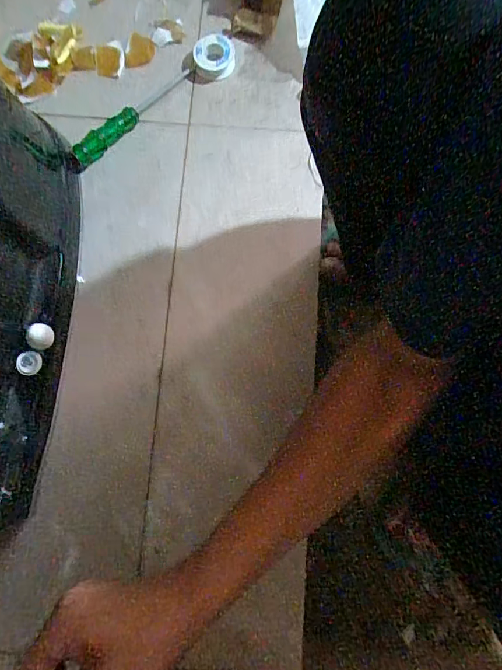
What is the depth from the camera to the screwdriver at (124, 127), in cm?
52.8
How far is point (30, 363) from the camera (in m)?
0.444
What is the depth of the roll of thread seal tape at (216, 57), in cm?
55.0
